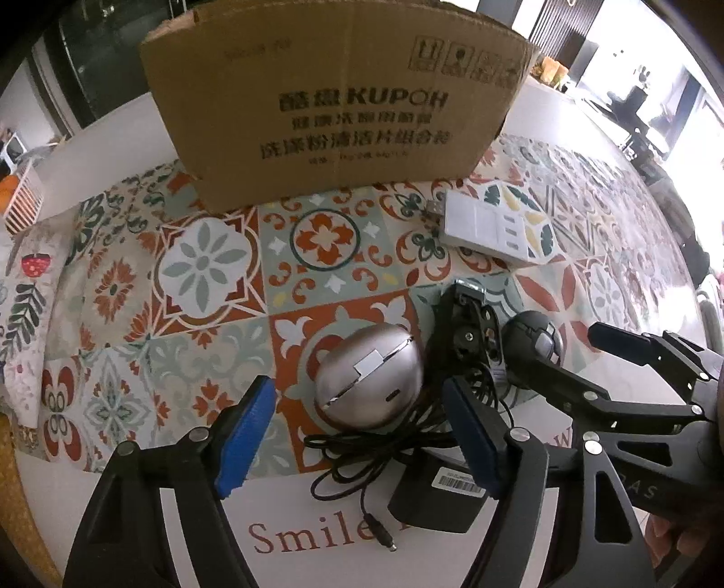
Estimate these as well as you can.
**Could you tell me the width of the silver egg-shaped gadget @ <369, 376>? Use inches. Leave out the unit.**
2.4

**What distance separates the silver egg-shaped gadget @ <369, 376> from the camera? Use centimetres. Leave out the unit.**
13.6

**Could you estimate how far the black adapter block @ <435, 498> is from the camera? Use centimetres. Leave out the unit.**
11.4

